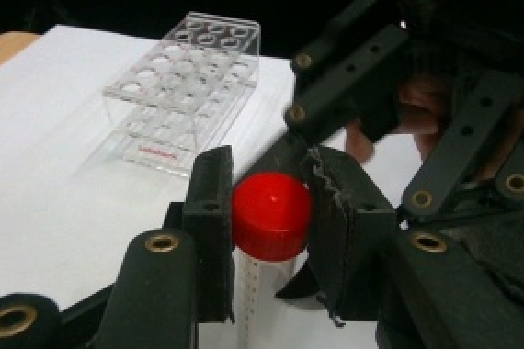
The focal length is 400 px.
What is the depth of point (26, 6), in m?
1.356
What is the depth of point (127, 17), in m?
1.218
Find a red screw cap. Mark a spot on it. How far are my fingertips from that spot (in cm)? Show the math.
Where the fingertips would meet: at (267, 194), depth ≈ 11.4 cm
Red screw cap: at (273, 199), depth ≈ 8.8 cm
Forward = object depth − fingertip depth = 8.8 − 11.4 = -2.6 cm
Right of the fingertips ≈ -0.1 cm
Down from the fingertips ≈ 0.0 cm
Straight-line distance = √(forward² + right² + down²) = √((-2.6)² + (-0.1)² + 0.0²) = 2.6 cm
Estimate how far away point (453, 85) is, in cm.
14.7
